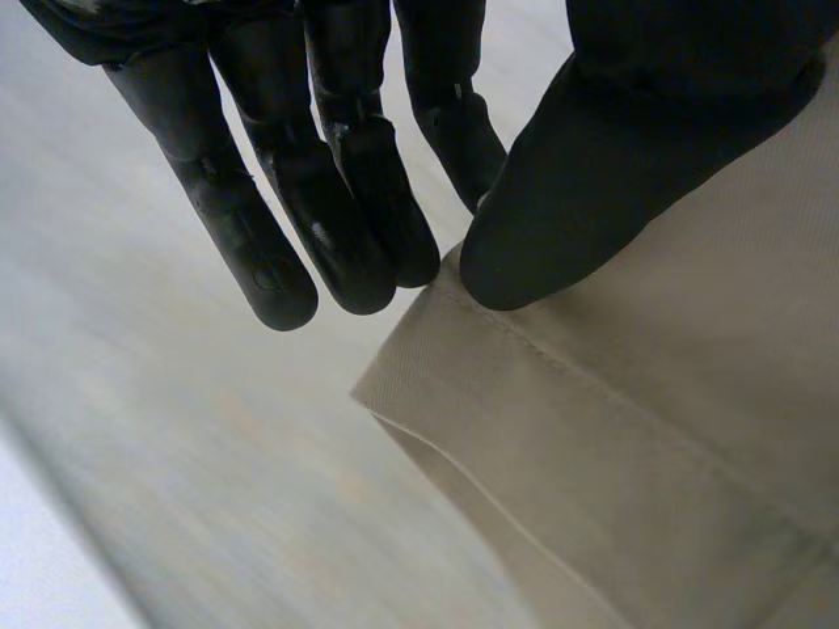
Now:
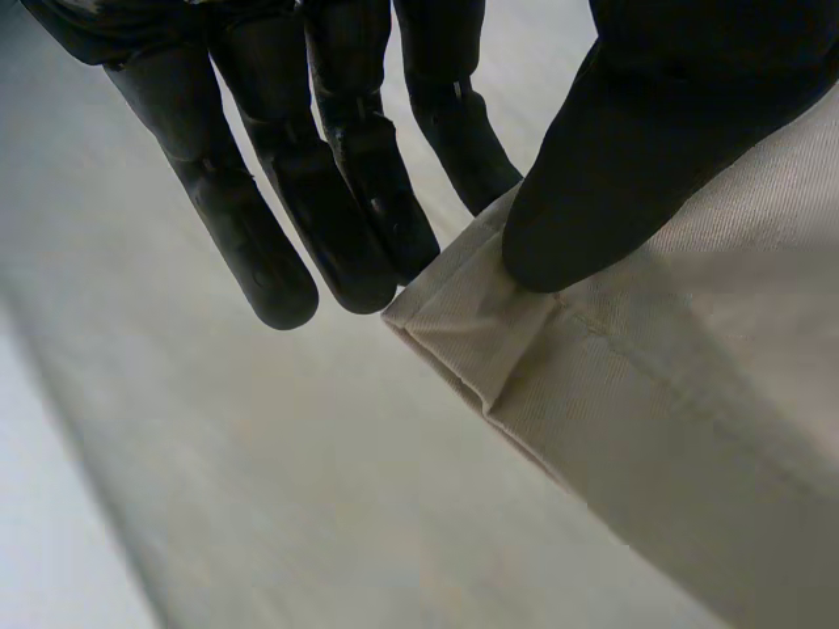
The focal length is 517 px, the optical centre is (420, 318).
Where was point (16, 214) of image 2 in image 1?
out of view
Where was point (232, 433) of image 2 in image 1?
[179, 392]
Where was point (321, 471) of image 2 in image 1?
[268, 421]
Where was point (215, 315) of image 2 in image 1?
[151, 278]
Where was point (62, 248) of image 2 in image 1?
out of view
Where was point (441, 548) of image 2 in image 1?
[385, 484]
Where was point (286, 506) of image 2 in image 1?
[236, 457]
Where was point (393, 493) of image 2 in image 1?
[338, 437]
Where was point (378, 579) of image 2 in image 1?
[327, 517]
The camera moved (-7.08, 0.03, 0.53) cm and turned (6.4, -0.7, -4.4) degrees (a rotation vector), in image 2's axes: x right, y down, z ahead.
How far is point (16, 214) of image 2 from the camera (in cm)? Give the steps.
In image 1: out of view, so can't triangulate
Estimated depth ≈ 69.9 cm
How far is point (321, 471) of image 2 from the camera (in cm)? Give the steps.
In image 1: (268, 421)
Lens distortion: small
With the camera's turn undone = (268, 421) rotated by (-6.4, 0.7, 4.4) degrees = (261, 470)
Disparity in x = 261 − 321 = -60 px
Pixels from centre = 261 − 420 = -159 px
Depth = (focal length × move right − pixels from centre × move ahead) / disparity = (517 × (-7.08) − (-159) × 0.53) / (-60) = (-3660.36 − (-84.27)) / (-60) = -3576.09 / (-60) = 59.6 cm
